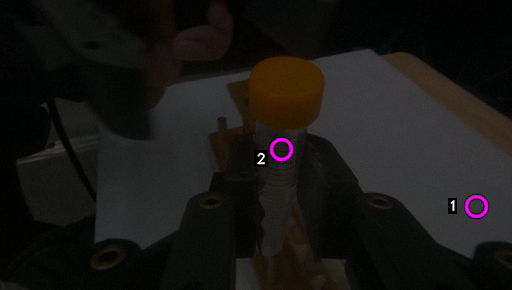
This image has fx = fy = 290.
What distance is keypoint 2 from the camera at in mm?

77

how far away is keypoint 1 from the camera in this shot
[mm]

317

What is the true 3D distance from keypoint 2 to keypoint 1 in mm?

343

